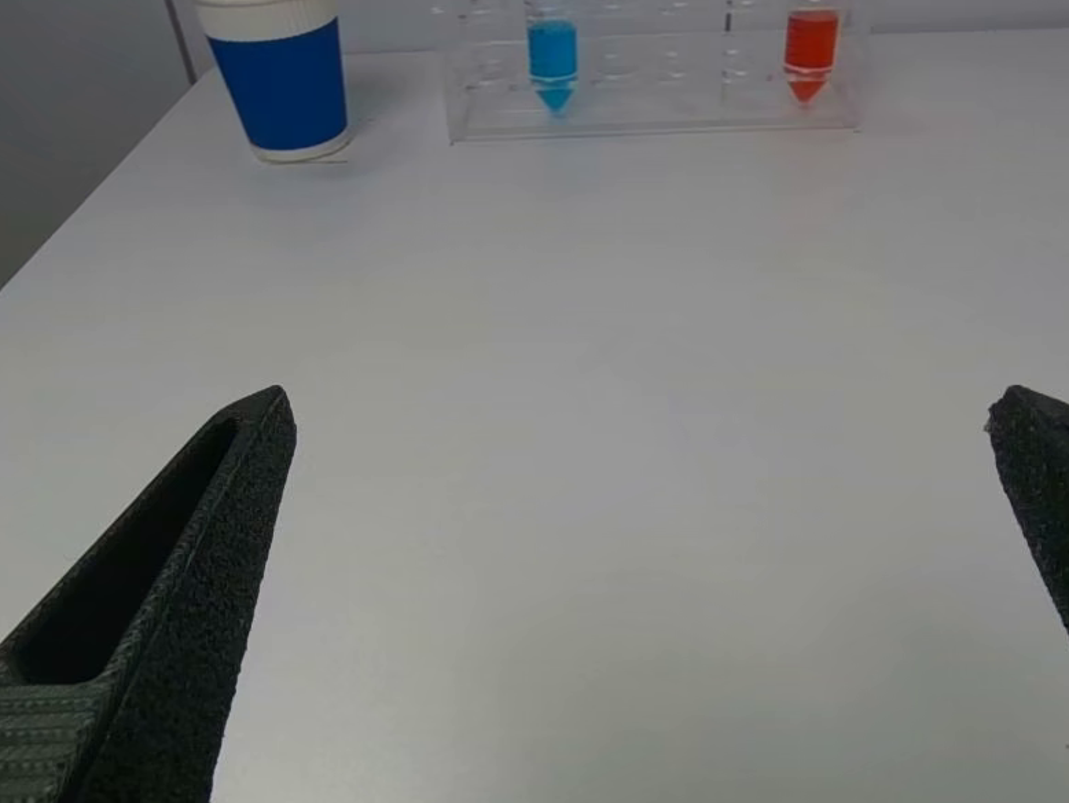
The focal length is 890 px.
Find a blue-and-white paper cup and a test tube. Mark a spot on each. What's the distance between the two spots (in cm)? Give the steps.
Blue-and-white paper cup: pixel (265, 2), depth ≈ 45.6 cm
Test tube: pixel (553, 47), depth ≈ 50.7 cm
Offset in the image plane ≈ 14.8 cm
Depth offset = 50.7 − 45.6 = 5.1 cm
Total distance = √(offset in the image plane² + depth offset²) = √(14.8² + 5.1²) = 15.7 cm
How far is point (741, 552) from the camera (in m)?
0.281
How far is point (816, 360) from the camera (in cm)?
35.3
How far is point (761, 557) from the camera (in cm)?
27.8
